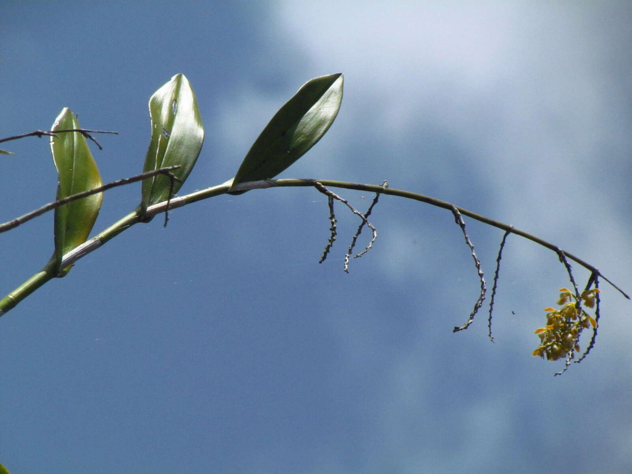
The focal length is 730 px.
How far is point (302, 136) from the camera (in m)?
0.453
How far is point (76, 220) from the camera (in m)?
0.410
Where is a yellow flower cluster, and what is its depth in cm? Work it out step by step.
Pixel: (565, 325)
Opposite edges: (543, 358), (593, 288)
Apparent size = sqrt((593 - 543)^2 + (358 - 288)^2) = 86 px
Actual size: about 5.6 cm
Depth = focal length * actual size / apparent size = 730 * 5.6 / 86 = 47.5 cm
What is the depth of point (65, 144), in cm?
43.7
